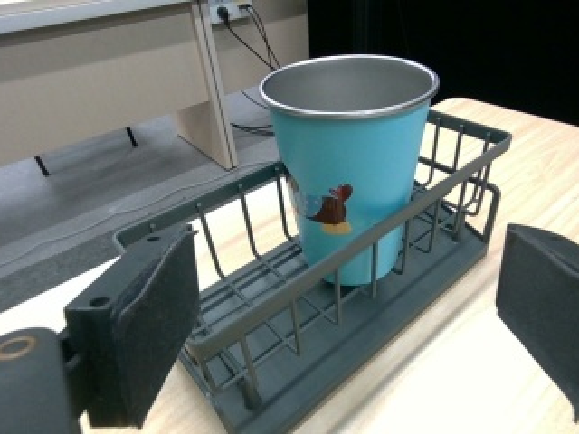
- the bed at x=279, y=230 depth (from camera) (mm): Bed not found.
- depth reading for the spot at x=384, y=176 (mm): 179
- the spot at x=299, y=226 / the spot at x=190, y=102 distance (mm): 1485
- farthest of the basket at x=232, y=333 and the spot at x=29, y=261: spot at x=29, y=261
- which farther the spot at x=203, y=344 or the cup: cup
